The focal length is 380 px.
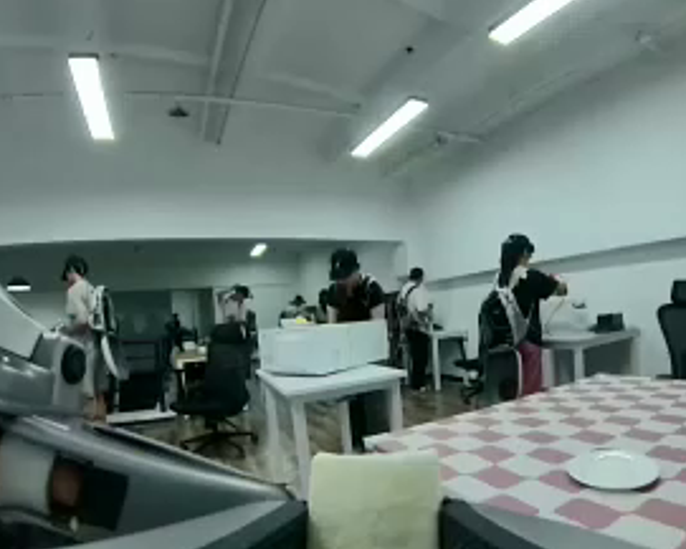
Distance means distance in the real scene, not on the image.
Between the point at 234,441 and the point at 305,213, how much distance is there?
300.5cm

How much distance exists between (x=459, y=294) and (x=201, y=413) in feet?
11.307

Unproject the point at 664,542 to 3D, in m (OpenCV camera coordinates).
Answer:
(0.368, 0.301, 0.286)

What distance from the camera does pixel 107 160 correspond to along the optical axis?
4.234 metres

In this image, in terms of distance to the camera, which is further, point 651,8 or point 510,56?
point 510,56

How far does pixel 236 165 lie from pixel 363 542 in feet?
16.820

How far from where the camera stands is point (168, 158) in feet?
14.786

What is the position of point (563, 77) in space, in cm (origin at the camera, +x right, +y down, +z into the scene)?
(194.1, -184.7, 301.1)

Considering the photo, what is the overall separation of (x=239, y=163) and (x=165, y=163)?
2.952 feet

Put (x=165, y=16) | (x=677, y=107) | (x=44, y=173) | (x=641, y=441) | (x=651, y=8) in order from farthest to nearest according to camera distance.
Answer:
(x=44, y=173)
(x=165, y=16)
(x=677, y=107)
(x=651, y=8)
(x=641, y=441)

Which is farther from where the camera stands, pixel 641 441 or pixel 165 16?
pixel 165 16

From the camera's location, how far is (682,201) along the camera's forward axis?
7.636 feet

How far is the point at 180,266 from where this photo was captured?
5.639 meters

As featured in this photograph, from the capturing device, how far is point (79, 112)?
12.403 feet

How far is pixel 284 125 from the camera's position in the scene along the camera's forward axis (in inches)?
181.75

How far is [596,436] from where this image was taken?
65.1 centimetres

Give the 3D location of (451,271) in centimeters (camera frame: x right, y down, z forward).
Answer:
(142.7, -5.0, 492.1)

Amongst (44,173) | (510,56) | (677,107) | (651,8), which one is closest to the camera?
(651,8)

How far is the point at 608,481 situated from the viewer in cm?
45.7

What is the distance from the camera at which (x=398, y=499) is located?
9.0 centimetres

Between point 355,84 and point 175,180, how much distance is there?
2.385m

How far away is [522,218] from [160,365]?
4.545m
